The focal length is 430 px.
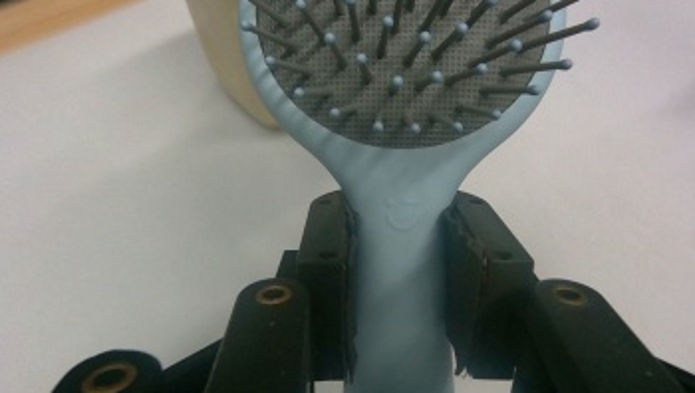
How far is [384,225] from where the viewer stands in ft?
0.28

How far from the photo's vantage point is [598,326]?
0.196 feet

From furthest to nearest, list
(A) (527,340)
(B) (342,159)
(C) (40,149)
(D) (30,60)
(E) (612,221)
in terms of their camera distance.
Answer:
(D) (30,60)
(C) (40,149)
(E) (612,221)
(B) (342,159)
(A) (527,340)

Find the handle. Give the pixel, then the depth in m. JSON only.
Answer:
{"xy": [398, 292], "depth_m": 0.087}

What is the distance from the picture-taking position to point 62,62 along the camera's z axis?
310 millimetres

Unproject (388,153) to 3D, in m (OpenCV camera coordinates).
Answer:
(0.008, -0.008, 0.085)

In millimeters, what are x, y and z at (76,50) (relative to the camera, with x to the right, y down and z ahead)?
(-195, -105, 317)

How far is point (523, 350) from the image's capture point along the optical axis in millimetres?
68

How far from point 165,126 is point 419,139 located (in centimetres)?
23.3

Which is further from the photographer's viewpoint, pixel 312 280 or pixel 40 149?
pixel 40 149

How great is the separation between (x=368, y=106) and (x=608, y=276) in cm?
19.5

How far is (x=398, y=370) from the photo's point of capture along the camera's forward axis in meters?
0.09

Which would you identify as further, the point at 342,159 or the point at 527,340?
the point at 342,159

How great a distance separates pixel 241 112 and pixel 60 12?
0.22 m

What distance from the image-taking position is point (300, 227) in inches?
9.27

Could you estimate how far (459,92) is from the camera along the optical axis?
85 mm

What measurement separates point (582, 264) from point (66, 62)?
0.36 metres

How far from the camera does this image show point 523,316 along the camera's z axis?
6.9cm
